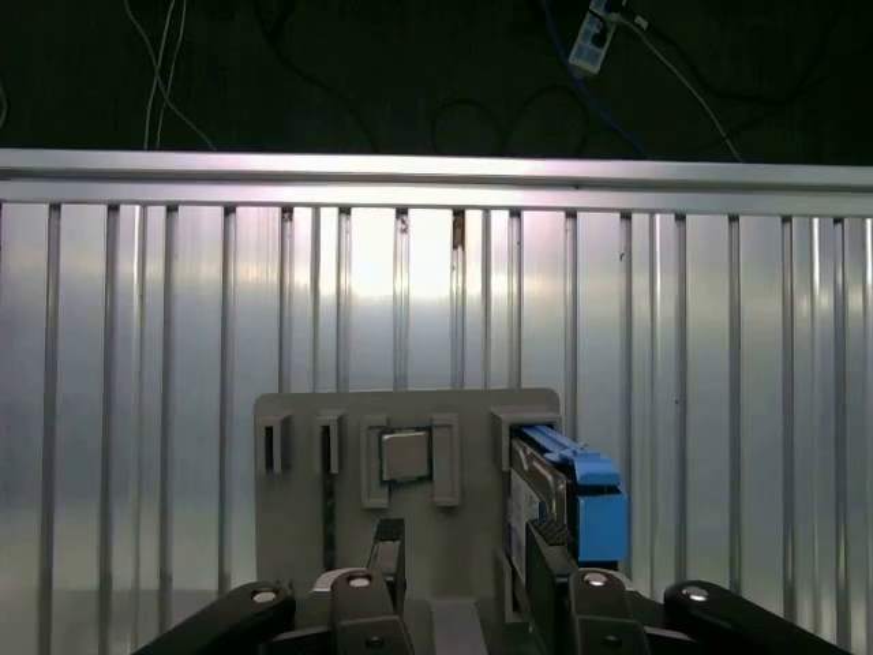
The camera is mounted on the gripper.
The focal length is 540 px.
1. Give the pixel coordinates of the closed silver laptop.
I can't answer that: there isn't a closed silver laptop in the photo.
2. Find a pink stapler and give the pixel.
I can't see the pink stapler here.
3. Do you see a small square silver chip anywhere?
yep
